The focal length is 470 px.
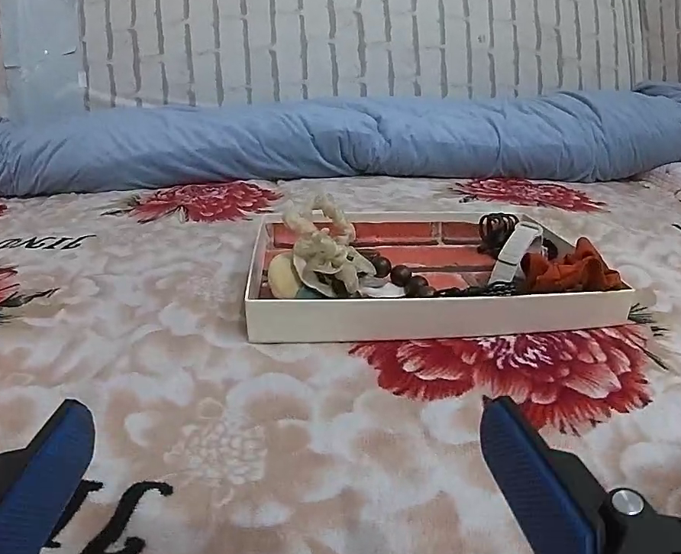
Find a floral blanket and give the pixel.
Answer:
(207,549)

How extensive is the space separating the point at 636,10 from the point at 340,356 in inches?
65.86

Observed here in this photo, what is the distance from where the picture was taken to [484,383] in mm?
300

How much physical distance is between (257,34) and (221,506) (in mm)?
1256

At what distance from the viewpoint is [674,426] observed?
24.0 centimetres

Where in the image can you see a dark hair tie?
[496,227]

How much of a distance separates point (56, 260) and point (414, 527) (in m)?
0.494

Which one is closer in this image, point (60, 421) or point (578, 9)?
point (60, 421)

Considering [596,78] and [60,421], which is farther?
[596,78]

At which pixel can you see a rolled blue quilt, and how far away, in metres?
(345, 138), 0.886 metres

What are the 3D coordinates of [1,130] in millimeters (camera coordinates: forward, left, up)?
(862, 790, 350)

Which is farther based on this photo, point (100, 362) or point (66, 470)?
point (100, 362)

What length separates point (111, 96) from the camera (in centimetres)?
118.3

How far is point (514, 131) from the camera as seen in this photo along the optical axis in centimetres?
92.0

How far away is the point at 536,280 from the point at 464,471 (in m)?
0.209

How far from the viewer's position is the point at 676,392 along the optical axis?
0.893ft

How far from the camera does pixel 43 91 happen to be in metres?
1.120

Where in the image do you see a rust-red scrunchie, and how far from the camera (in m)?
[575, 270], 0.363 m

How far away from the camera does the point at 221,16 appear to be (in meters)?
1.139

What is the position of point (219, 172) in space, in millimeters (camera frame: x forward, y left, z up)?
(870, 230, 202)

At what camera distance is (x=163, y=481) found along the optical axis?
20.9cm

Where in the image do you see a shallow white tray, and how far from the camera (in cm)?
(437, 319), 34.1 cm
